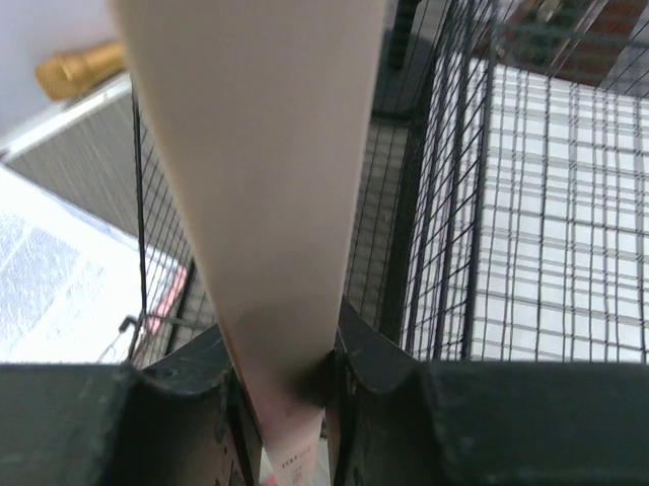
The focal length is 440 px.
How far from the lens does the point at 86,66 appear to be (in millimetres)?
472

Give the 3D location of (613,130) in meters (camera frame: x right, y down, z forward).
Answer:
(0.241, -0.095, 0.375)

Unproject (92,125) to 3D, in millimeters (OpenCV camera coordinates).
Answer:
(-249, -127, 457)

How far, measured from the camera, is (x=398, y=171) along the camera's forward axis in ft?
1.446

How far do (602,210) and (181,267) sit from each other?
0.366 metres

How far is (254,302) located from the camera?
74 millimetres

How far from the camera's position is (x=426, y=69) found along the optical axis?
0.433m

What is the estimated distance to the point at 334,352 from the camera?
0.320 ft

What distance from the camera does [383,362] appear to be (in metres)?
0.082

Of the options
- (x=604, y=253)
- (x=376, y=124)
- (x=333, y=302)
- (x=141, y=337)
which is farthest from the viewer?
(x=376, y=124)

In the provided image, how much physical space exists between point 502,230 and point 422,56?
0.209 metres

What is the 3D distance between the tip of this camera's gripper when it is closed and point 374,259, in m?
0.270

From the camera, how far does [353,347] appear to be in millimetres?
90

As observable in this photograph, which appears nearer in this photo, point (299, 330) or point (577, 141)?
point (299, 330)

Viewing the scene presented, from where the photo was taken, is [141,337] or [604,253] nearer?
[604,253]

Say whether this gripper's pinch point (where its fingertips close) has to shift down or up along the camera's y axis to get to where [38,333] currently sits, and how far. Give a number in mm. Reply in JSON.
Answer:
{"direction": "down", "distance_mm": 66}

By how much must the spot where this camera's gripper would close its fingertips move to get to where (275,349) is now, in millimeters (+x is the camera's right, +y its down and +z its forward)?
(1, 4, -63)

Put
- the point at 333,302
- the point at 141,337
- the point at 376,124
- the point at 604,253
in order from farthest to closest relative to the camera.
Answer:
the point at 376,124, the point at 141,337, the point at 604,253, the point at 333,302

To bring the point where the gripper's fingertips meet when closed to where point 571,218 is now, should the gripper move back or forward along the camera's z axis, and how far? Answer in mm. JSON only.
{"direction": "forward", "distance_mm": 209}

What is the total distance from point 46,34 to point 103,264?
25.7 centimetres

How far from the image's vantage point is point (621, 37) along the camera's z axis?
1.183ft

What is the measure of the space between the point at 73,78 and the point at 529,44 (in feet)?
1.490

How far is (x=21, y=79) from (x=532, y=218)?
0.538 m

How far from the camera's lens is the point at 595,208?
1.177ft

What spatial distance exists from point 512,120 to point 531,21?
8.0cm

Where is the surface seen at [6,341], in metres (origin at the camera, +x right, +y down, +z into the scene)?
(-0.294, 0.091, 0.387)

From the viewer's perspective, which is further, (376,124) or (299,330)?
(376,124)
